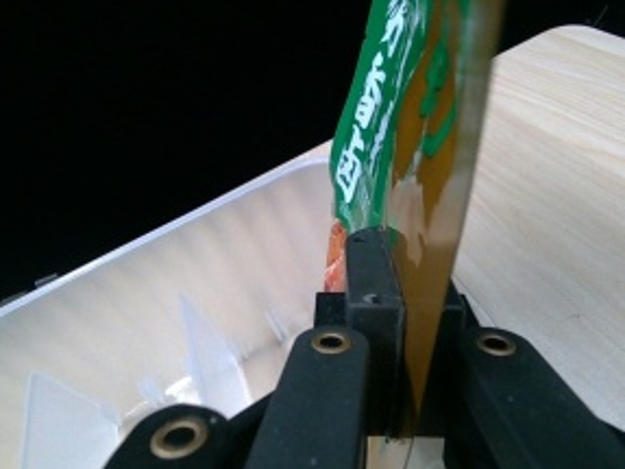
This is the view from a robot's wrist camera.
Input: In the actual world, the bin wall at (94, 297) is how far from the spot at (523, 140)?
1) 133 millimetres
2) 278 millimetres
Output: 2) 278 millimetres
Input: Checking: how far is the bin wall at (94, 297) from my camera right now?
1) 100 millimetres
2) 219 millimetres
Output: 2) 219 millimetres
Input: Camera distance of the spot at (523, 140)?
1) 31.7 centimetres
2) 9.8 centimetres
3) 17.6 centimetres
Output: 1) 31.7 centimetres
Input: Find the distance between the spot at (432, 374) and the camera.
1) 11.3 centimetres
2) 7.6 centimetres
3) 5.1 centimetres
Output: 2) 7.6 centimetres
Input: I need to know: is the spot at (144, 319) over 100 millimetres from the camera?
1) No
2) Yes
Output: 2) Yes
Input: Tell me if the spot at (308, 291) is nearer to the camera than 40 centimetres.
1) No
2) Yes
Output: 2) Yes
